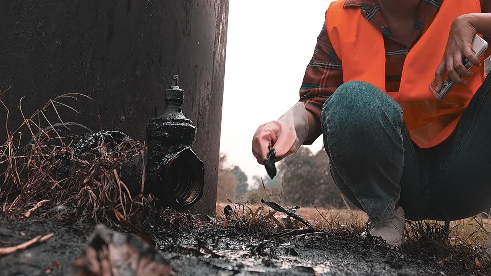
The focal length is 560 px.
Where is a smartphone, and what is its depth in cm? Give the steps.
Position in the image: (448, 81)
Edge pixels: (435, 97), (484, 40)
Span in the image = √((484 − 435)² + (97 − 40)²) = 75 px
Physical span ≈ 15.9 cm
Depth = focal length × physical span / span in the image = 560 × 15.9 / 75 = 118.7 cm
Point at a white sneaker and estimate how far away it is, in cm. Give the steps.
Position in the image: (390, 228)
Edge pixels: (376, 236), (405, 219)
Span in the image = √((405 − 376)² + (236 − 219)²) = 34 px
Physical span ≈ 7.5 cm
Depth = focal length × physical span / span in the image = 560 × 7.5 / 34 = 123.5 cm
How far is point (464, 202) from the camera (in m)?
1.308
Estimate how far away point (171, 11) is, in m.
1.373
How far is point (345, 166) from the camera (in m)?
1.210
